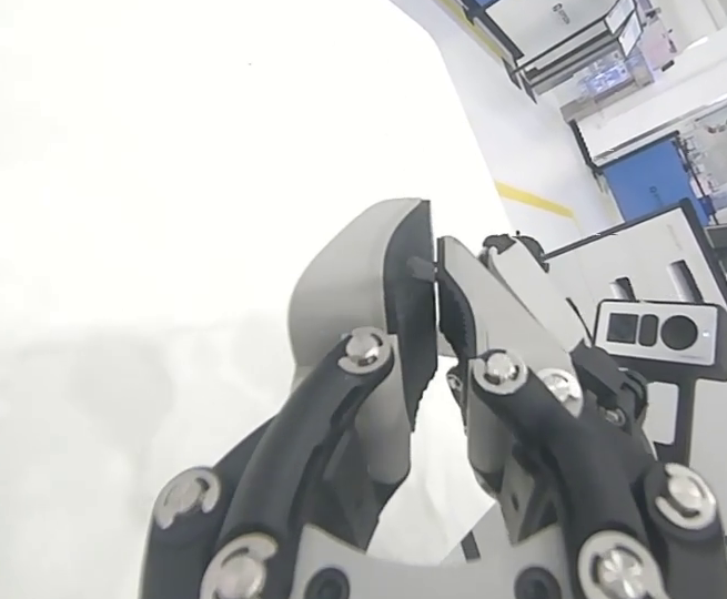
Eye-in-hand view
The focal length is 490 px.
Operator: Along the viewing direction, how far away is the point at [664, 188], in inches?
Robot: 131.0 in
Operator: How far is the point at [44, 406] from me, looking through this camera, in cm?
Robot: 20.7 cm
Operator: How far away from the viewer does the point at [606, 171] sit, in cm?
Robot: 349.6 cm
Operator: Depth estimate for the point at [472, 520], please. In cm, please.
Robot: 37.8 cm
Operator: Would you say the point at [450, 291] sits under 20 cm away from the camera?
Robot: yes
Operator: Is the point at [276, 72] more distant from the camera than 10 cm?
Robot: yes
